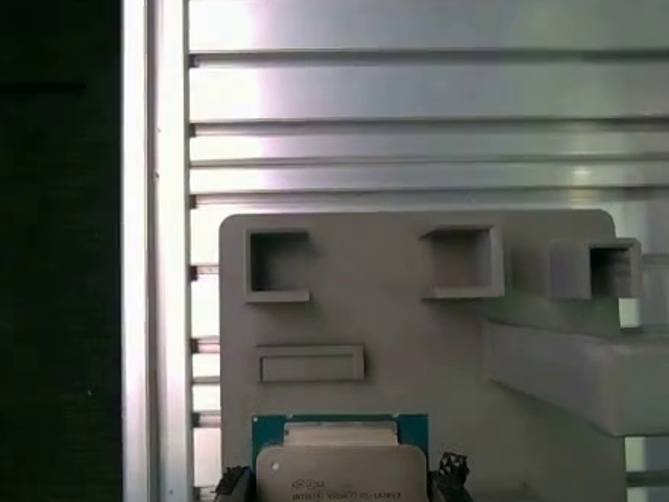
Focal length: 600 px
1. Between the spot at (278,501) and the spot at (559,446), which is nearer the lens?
spot at (278,501)
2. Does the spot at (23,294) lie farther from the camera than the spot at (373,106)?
Yes.
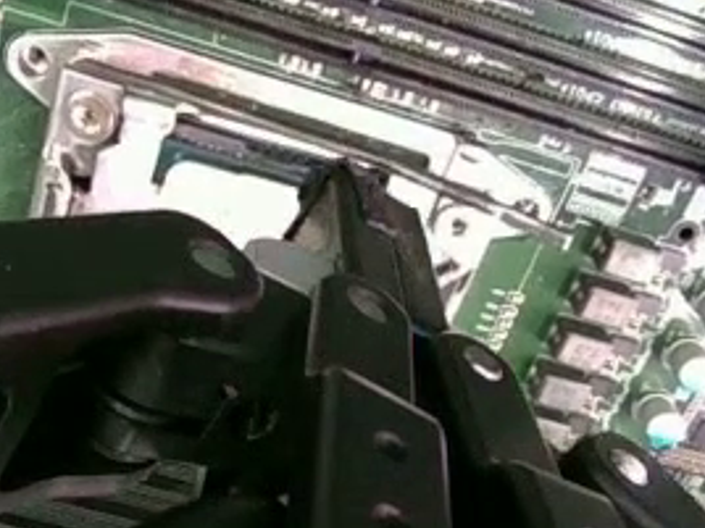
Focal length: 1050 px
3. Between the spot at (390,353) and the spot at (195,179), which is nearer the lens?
spot at (390,353)
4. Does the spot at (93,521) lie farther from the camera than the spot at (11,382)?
Yes.
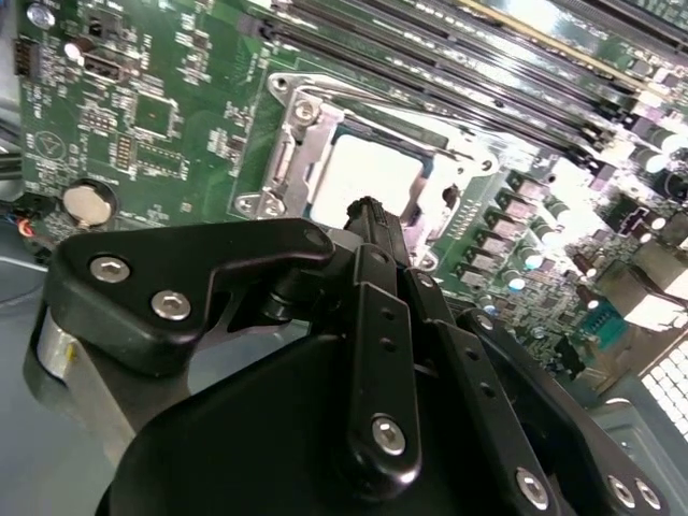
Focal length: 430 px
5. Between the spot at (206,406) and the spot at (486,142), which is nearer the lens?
spot at (206,406)
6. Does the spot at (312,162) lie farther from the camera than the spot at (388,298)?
Yes.
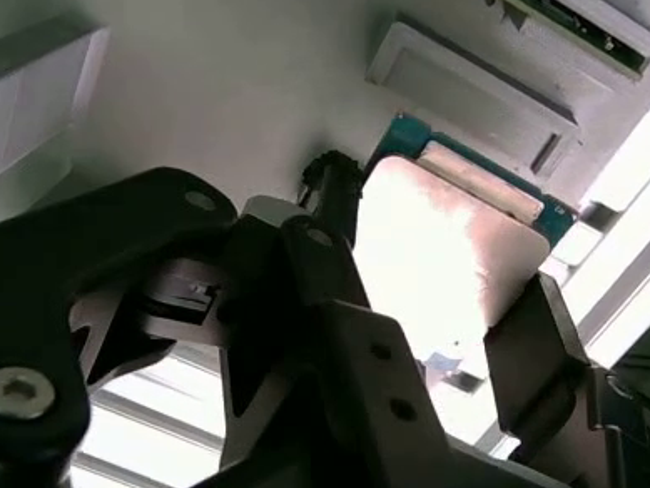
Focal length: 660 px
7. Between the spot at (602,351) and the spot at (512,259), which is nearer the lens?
spot at (512,259)
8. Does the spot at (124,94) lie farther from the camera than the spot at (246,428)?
Yes.
